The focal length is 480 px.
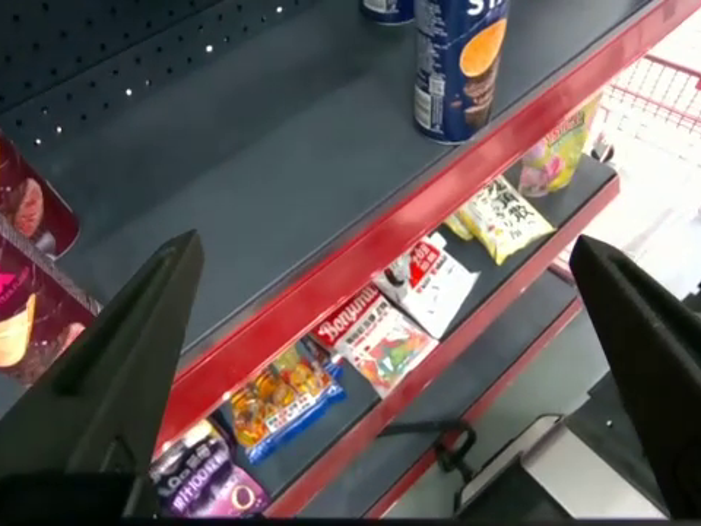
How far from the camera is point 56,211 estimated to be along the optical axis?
15.12 inches

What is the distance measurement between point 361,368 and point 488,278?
27.3cm

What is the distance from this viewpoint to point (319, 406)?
0.695 metres

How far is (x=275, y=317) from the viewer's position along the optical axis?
0.348 metres

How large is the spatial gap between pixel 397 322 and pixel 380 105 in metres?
0.391

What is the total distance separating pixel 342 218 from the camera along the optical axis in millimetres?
381

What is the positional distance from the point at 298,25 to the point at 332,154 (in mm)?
223

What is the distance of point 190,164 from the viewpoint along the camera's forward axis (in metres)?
0.442

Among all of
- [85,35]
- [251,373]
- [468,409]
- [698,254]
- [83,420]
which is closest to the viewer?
[83,420]

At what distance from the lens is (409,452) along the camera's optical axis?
1070mm

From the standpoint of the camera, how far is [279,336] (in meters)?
0.354

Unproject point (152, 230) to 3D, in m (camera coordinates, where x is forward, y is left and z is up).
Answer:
(0.400, 0.164, 0.027)

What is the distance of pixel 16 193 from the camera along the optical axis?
0.350 metres

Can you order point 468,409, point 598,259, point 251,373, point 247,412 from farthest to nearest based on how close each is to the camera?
1. point 468,409
2. point 247,412
3. point 251,373
4. point 598,259

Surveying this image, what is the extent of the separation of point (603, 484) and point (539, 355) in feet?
3.221

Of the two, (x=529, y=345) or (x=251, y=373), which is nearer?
(x=251, y=373)

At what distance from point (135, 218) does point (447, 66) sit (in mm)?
284

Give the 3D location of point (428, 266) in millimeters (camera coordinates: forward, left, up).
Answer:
(797, -130, -7)

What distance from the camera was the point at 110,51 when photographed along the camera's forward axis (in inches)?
18.41

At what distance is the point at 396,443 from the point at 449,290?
46.8 cm

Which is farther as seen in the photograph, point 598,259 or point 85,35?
point 85,35

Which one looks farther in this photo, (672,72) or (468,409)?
(468,409)

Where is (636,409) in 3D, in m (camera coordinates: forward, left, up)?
(0.102, -0.062, -0.032)
